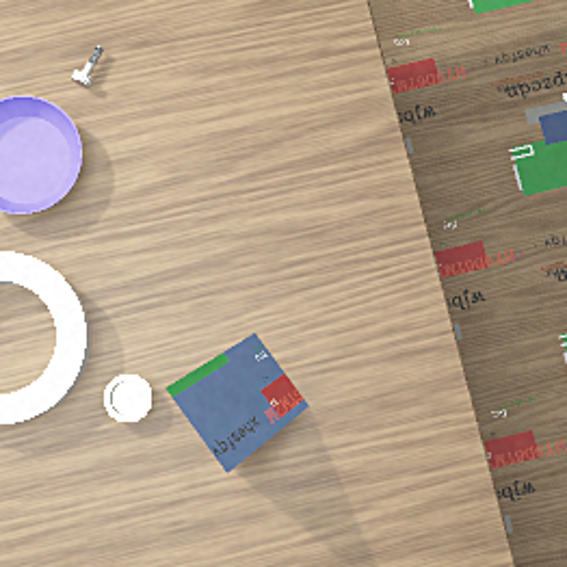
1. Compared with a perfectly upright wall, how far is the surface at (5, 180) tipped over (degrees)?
89
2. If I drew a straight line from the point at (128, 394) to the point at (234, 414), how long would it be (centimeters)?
9.3
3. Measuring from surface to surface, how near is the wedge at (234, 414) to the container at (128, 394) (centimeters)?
1.4
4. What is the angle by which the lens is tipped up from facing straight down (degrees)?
8
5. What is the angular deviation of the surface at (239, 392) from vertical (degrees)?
36
